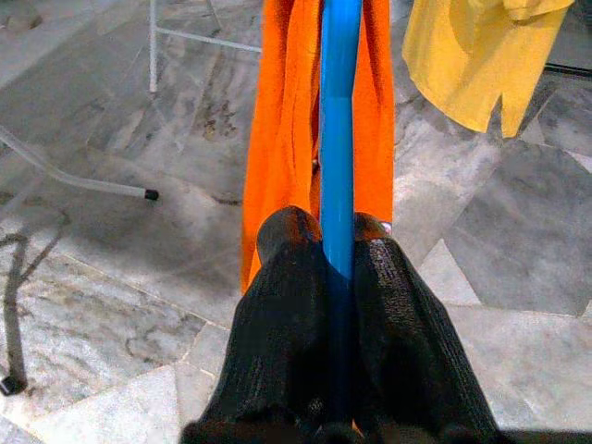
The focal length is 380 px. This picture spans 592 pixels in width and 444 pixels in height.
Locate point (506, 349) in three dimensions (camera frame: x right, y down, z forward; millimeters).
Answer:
(415, 254, 732)

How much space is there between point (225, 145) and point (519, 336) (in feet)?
2.726

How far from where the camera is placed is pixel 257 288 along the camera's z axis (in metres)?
0.067

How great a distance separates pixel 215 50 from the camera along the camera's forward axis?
130.4cm

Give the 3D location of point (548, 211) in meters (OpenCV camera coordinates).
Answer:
(0.603, -0.019, 0.885)

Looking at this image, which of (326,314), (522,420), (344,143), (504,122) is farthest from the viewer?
(504,122)

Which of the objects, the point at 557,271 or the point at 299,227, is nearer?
the point at 299,227

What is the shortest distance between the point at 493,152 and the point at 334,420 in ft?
3.523

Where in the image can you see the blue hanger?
(339, 110)

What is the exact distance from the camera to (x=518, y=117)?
80.1 centimetres

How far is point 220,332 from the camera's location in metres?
0.758

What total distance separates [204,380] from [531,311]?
2.195 feet

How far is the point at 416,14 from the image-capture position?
2.806 feet

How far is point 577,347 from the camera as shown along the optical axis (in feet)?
2.399

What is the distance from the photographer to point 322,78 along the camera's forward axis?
90 mm

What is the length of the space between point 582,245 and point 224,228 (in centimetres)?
81.6

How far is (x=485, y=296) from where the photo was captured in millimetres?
784
